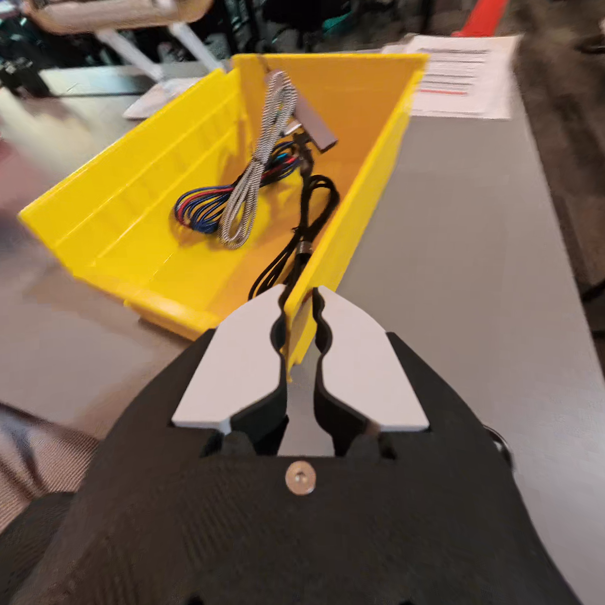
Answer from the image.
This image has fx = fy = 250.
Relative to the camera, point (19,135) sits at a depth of 515 millimeters.
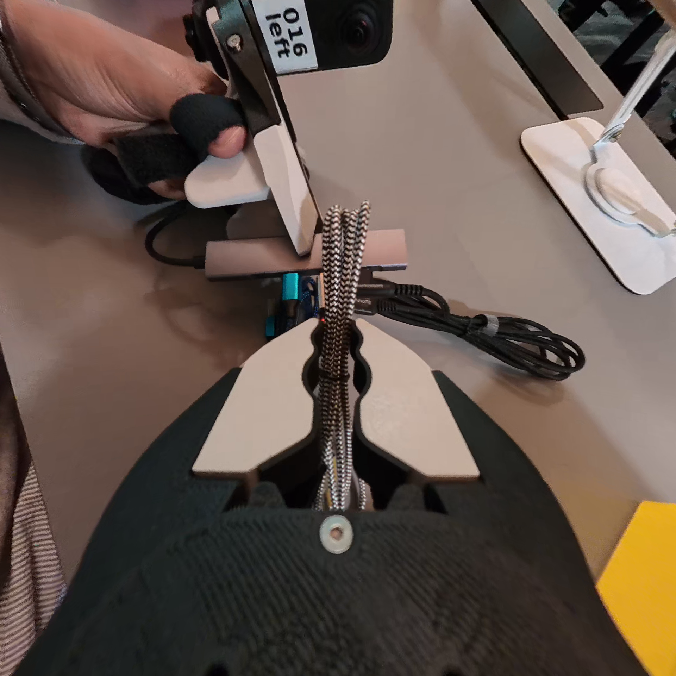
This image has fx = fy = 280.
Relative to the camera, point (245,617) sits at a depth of 41 millimeters.
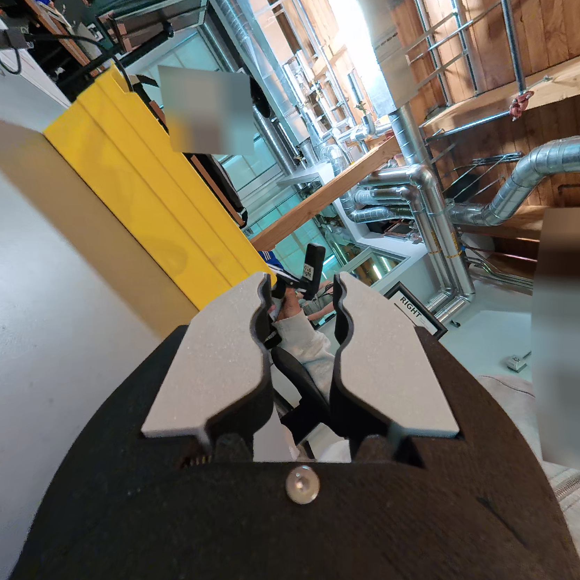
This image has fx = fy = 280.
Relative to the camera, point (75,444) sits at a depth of 63 millimeters.
